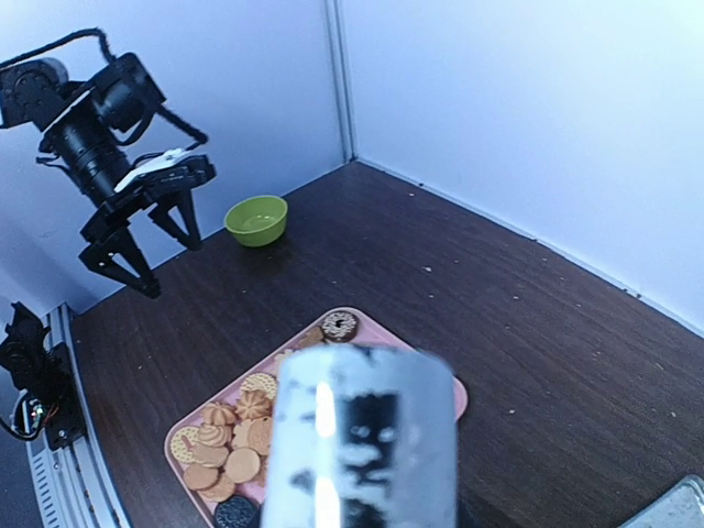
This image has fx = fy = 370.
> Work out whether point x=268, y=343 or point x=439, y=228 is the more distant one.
point x=439, y=228
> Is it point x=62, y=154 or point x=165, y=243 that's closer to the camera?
point x=62, y=154
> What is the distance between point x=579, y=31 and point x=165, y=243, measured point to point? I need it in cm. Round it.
~78 cm
